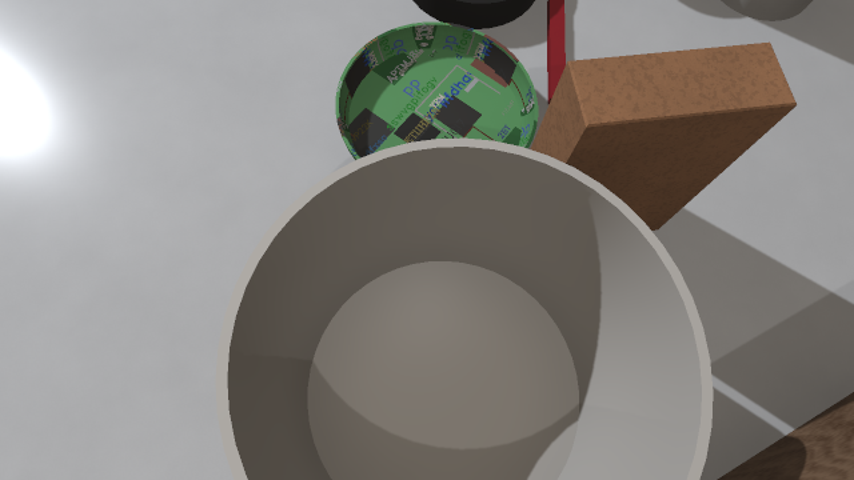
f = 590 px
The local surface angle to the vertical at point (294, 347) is 9°.
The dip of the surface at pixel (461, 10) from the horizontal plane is 90°.
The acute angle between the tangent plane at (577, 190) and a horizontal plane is 89°.
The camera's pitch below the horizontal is 69°.
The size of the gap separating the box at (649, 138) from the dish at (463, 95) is 8 mm.
